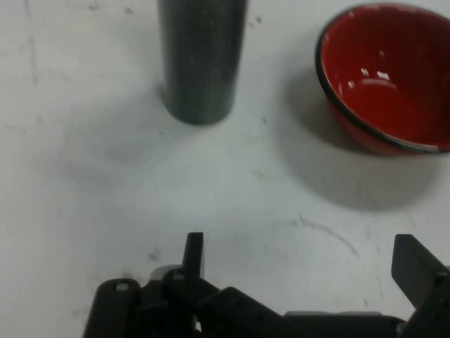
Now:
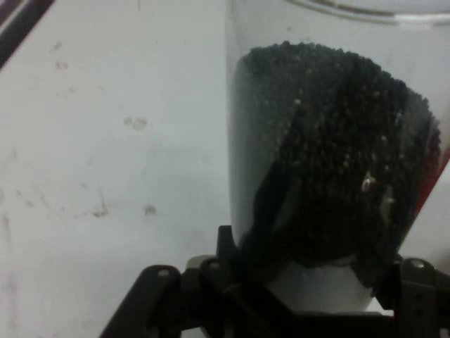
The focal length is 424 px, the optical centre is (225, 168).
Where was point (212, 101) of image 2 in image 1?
out of view
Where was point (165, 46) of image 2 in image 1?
out of view
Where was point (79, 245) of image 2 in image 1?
[78, 25]
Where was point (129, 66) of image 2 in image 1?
out of view
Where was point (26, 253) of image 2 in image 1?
[41, 25]
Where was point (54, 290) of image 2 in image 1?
[60, 49]
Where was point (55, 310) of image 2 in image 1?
[61, 60]
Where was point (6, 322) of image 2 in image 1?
[29, 62]
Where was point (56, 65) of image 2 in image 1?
out of view
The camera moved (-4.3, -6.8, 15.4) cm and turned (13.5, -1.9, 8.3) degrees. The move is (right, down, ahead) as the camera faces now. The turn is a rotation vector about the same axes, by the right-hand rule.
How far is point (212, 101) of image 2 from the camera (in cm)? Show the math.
Same point in image 1: out of view, so can't triangulate
Depth: about 38.1 cm
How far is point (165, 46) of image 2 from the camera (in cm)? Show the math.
Same point in image 1: out of view, so can't triangulate
Depth: about 44.0 cm
